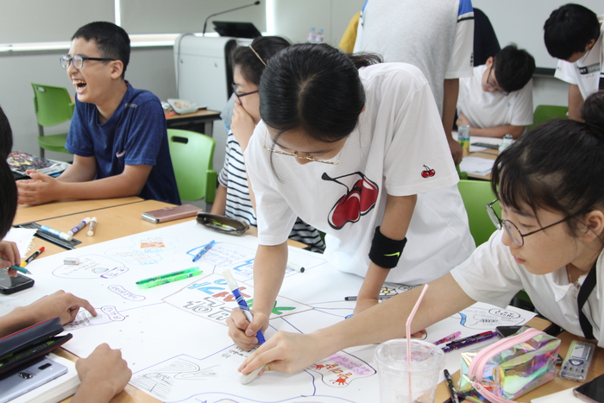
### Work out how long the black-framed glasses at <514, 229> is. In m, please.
0.15 metres

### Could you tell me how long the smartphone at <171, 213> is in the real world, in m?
0.14 metres

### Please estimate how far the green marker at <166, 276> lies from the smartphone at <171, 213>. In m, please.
0.39 metres

